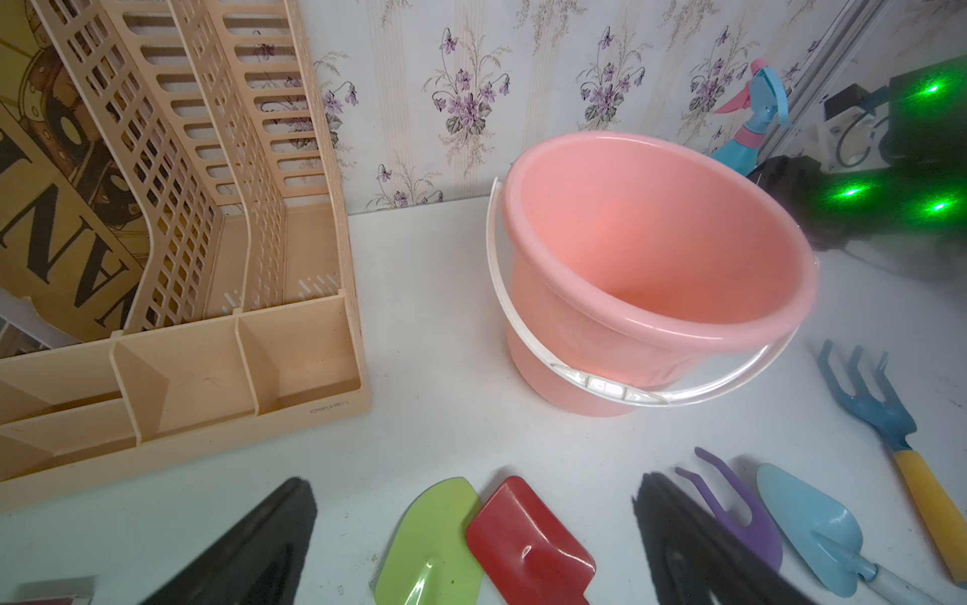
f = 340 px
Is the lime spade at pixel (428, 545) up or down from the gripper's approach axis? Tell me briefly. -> Go down.
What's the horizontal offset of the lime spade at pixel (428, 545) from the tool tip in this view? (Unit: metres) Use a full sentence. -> I need to move sideways to line up with the lime spade at pixel (428, 545), and the move is 0.038m left.
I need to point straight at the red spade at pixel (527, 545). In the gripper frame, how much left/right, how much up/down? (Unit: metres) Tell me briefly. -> Shift 0.039m right and 0.189m down.
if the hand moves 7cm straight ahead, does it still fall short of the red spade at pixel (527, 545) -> yes
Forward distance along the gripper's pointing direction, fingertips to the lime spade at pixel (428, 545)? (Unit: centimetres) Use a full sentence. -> In the pointing direction, the distance still to close between the jaws and the lime spade at pixel (428, 545) is 9.0cm.
